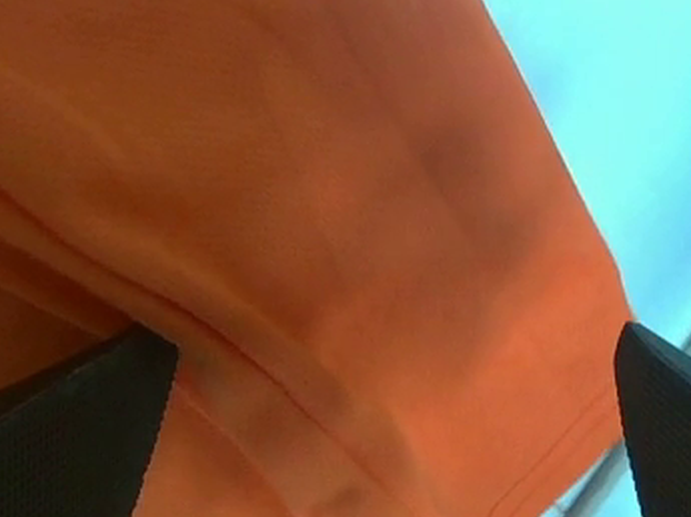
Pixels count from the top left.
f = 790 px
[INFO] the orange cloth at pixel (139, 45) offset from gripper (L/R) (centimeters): left: 3.7
